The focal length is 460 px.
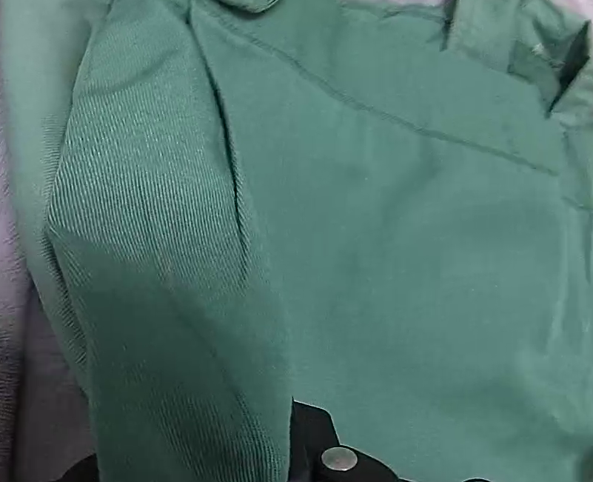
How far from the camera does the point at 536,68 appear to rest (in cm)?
25.0

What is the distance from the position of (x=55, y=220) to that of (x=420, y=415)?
0.14 meters

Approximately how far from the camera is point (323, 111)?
159 millimetres

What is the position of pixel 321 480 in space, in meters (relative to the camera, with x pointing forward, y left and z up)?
(0.077, -0.006, -0.044)

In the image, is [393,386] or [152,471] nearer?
[152,471]

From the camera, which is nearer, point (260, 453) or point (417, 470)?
point (260, 453)

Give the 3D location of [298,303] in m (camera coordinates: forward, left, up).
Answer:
(0.145, -0.001, -0.020)

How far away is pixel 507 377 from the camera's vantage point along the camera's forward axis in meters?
0.18

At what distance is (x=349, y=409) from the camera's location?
148 mm

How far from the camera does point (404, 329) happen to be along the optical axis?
164 mm

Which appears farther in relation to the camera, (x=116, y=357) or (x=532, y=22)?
(x=532, y=22)

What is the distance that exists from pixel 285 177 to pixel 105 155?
0.06 meters

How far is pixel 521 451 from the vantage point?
18.6cm

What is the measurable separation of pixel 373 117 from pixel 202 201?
0.331 feet

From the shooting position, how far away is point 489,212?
0.20m

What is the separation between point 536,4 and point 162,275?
29.2 cm

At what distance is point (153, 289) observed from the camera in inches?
3.32

